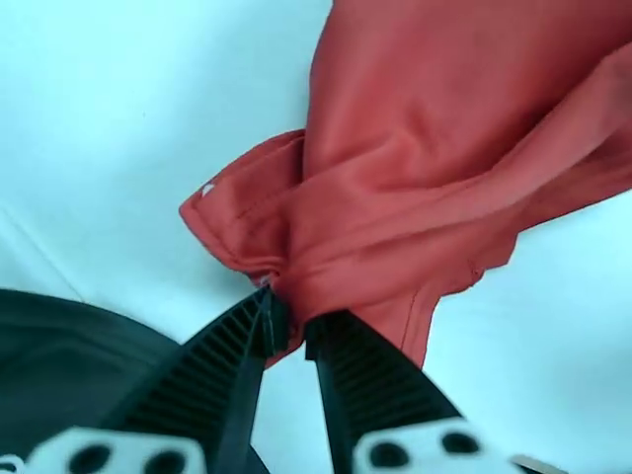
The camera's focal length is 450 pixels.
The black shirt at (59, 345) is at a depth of 8 in.
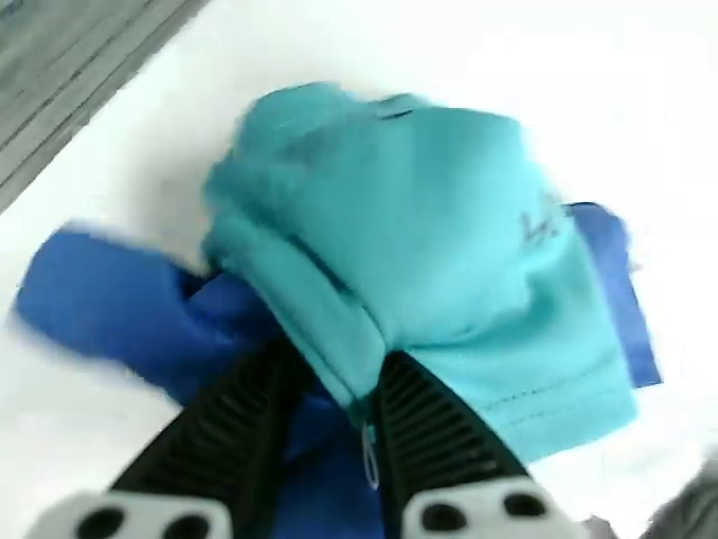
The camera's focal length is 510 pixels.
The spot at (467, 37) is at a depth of 14 in.
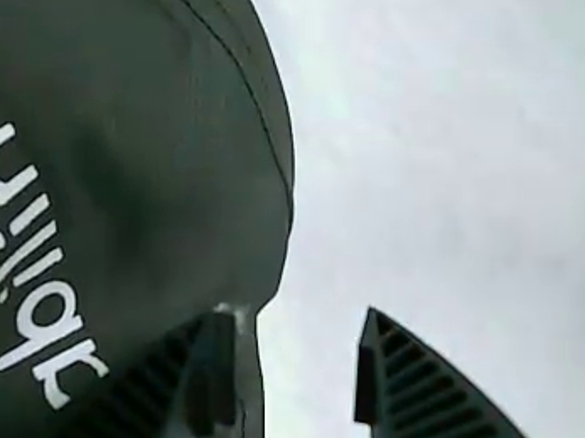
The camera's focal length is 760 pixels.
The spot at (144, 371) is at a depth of 4 in.
